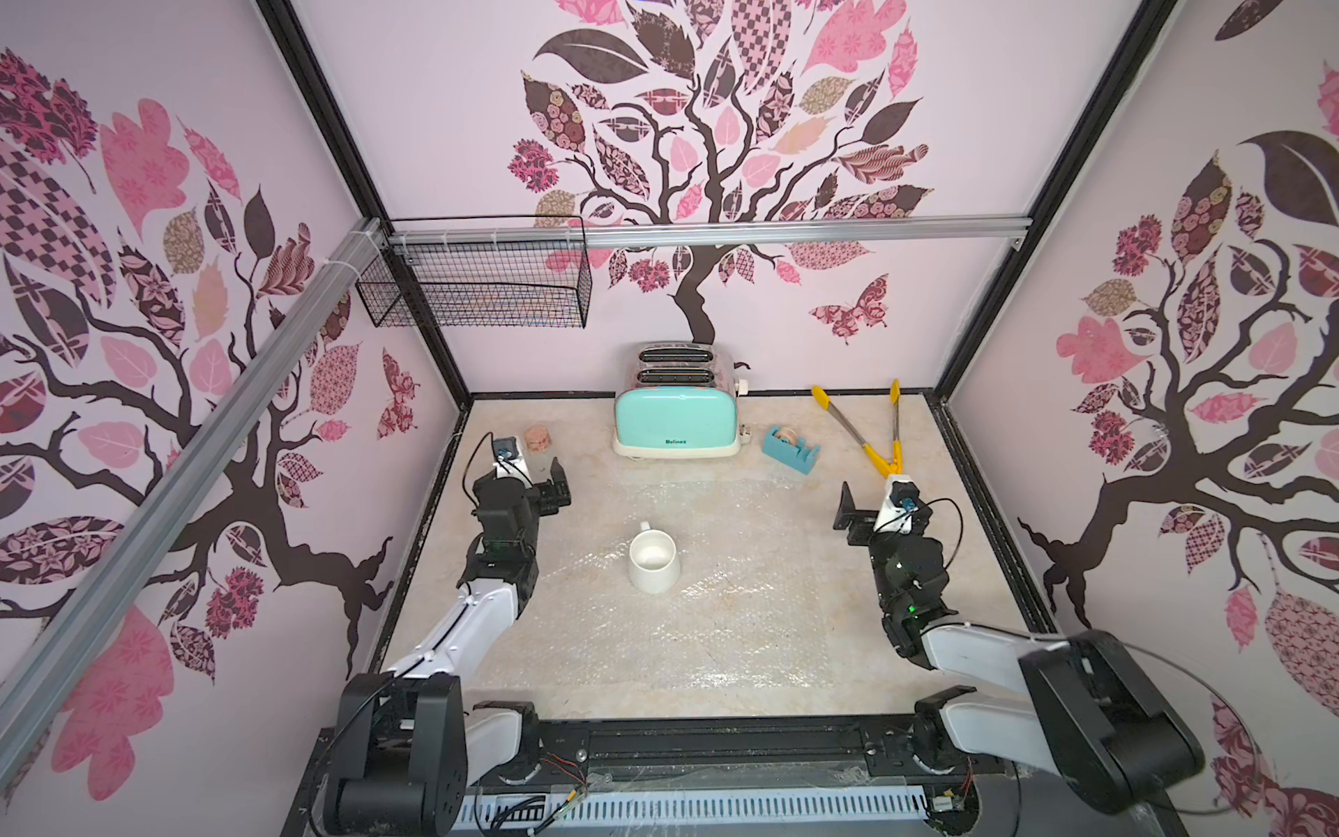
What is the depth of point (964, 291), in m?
1.097
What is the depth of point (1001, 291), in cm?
103.4
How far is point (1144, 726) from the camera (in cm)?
43.3
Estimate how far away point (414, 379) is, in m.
1.060
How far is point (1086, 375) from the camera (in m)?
0.847
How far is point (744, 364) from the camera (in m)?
1.228
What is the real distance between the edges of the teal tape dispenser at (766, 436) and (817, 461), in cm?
11.8
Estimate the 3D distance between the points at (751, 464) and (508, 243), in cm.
64.9
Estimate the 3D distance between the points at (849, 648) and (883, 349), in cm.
68.5
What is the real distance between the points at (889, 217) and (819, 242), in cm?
13.2
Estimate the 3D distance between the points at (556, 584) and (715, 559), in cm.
29.7
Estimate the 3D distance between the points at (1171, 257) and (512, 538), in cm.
97.2
